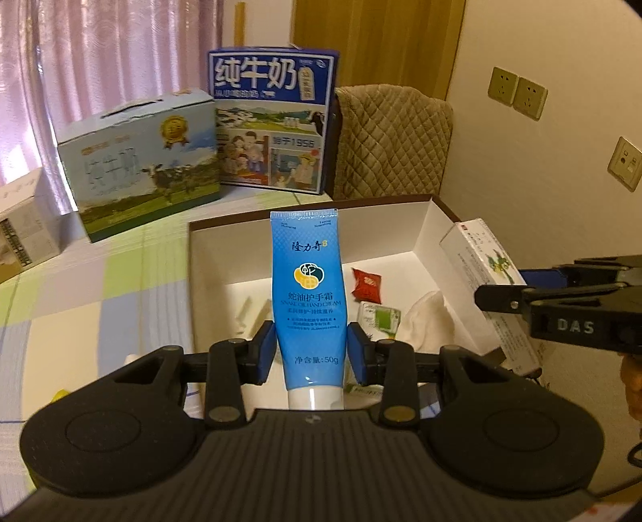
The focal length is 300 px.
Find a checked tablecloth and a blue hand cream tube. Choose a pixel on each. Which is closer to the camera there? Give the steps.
Checked tablecloth: pixel (120, 281), depth: about 39.4 cm
Blue hand cream tube: pixel (307, 293), depth: about 16.6 cm
Depths: 16.6 < 39.4
Closer to the camera: blue hand cream tube
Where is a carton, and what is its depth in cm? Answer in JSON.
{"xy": [488, 281], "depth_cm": 18.7}
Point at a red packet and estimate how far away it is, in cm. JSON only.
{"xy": [367, 285], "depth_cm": 40.1}
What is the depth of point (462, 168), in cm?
79.9
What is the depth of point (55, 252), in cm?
40.2
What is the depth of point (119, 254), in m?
0.431
